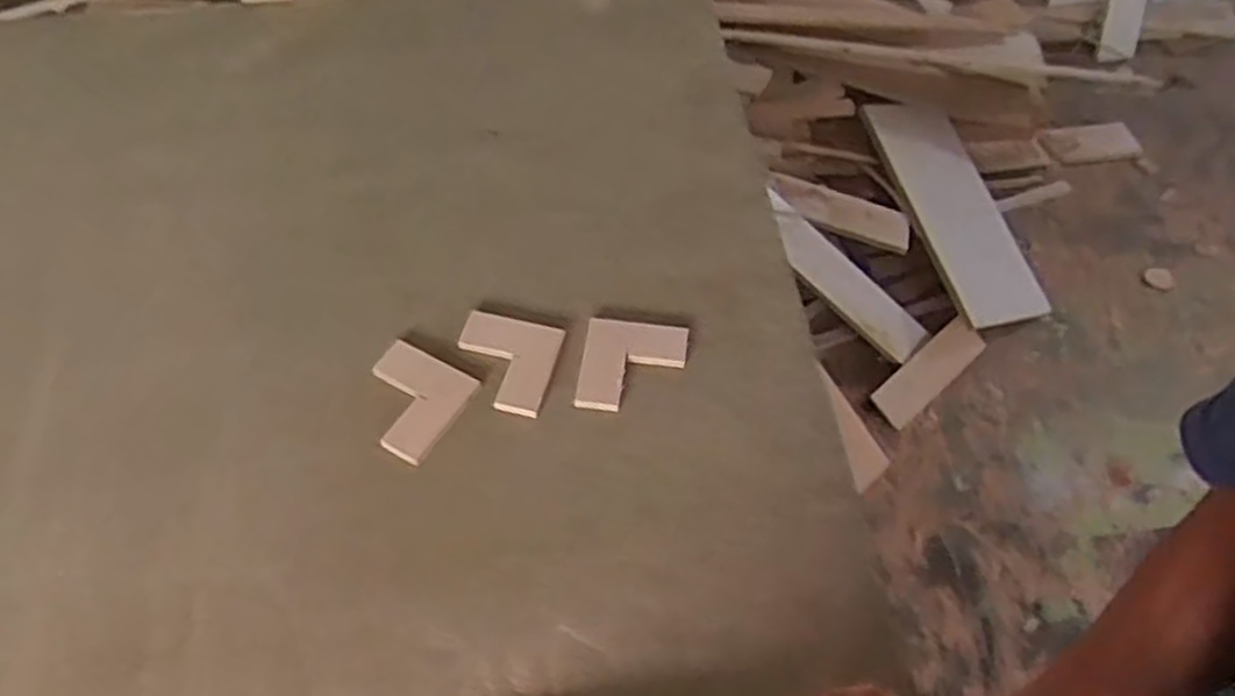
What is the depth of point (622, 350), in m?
0.784
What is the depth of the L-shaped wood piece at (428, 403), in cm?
76.2
